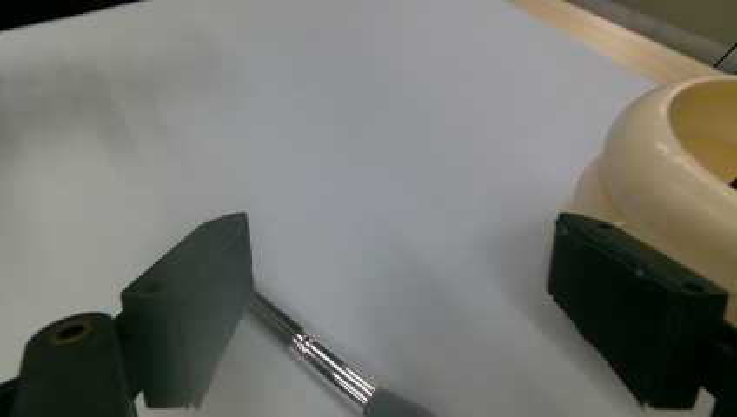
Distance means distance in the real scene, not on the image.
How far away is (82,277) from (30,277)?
0.031 meters

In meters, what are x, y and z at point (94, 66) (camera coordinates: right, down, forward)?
(-0.261, -0.134, 0.358)

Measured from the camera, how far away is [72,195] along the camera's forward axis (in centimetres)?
25.7

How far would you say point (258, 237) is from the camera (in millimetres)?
232

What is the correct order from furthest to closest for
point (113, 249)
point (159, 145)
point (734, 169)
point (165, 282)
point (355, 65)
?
1. point (355, 65)
2. point (159, 145)
3. point (113, 249)
4. point (734, 169)
5. point (165, 282)

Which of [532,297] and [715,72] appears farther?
[715,72]

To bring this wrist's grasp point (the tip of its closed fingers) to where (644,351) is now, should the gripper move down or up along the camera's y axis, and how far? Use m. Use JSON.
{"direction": "down", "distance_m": 0.021}

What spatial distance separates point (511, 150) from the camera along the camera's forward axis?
0.890ft

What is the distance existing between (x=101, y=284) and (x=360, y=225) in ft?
0.503

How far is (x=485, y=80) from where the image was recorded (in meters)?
0.323

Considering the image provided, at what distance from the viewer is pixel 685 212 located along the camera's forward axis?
127 millimetres

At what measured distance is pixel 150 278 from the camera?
0.064 metres

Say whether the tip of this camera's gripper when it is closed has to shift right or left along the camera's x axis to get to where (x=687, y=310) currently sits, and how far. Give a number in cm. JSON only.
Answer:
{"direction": "right", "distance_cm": 4.4}

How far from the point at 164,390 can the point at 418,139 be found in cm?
24.2

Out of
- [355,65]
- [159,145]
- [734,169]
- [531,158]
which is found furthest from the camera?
[355,65]

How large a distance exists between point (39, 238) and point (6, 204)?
0.048m

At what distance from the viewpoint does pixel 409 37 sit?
370 millimetres

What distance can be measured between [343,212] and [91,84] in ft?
0.916

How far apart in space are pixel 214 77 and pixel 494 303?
11.78 inches

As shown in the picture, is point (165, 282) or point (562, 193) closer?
point (165, 282)

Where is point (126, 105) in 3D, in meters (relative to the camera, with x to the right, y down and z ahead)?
(-0.205, -0.087, 0.318)

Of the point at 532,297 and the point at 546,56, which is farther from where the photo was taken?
the point at 546,56

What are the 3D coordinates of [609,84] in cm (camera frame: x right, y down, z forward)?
(20.4, -10.4, 31.6)

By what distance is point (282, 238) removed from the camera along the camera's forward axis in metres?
0.230

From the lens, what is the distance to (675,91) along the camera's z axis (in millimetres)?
151

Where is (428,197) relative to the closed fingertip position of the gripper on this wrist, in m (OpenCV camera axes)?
(0.031, -0.013, 0.134)

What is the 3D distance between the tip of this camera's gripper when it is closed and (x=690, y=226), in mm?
102
